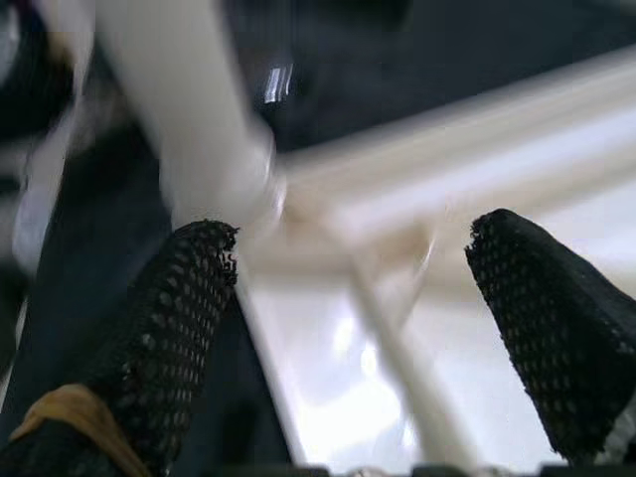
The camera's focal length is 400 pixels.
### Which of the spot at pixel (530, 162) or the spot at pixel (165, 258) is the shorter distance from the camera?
the spot at pixel (165, 258)

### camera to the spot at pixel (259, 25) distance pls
310 millimeters

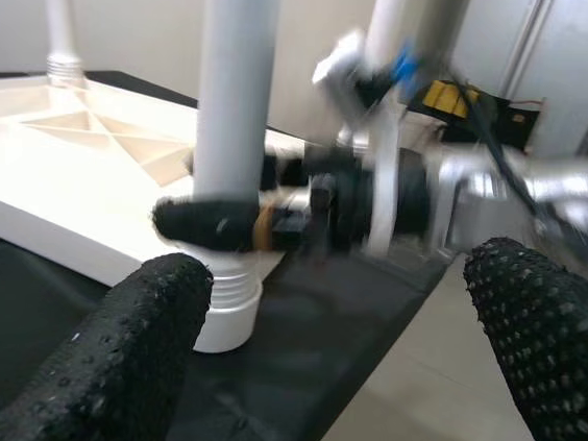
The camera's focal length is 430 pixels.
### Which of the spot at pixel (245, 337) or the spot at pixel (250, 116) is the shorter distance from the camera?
the spot at pixel (250, 116)

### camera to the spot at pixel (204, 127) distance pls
221 millimeters

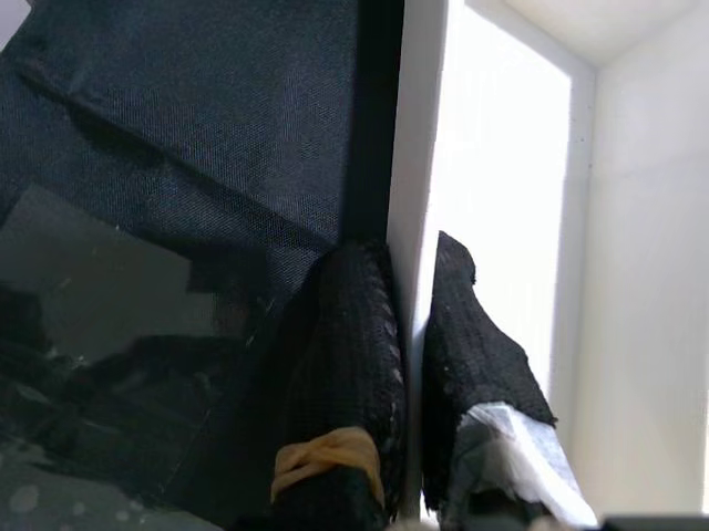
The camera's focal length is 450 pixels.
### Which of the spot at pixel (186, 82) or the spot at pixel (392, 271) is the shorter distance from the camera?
the spot at pixel (392, 271)

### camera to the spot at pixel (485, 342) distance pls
62 millimeters

